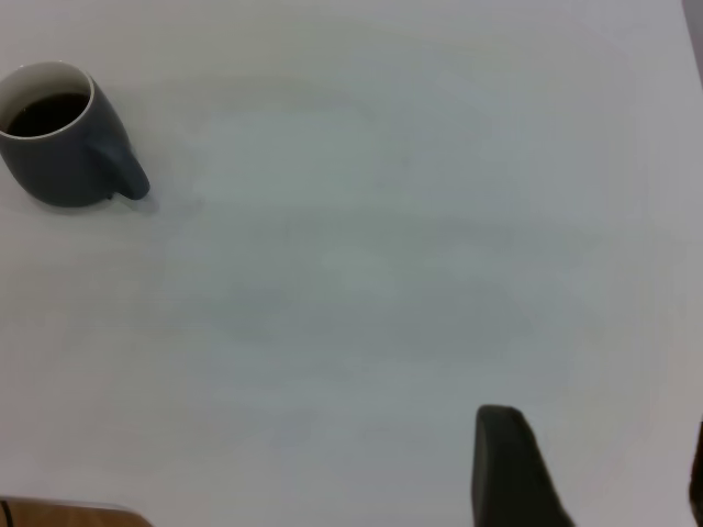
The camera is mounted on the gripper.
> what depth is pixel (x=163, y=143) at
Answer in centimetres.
57.2 cm.
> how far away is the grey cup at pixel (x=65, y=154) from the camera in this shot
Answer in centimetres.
47.3 cm.
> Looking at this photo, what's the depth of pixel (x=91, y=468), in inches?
17.5 in.
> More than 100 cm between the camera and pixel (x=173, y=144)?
Nope.
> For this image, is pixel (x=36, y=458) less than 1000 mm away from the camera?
Yep.
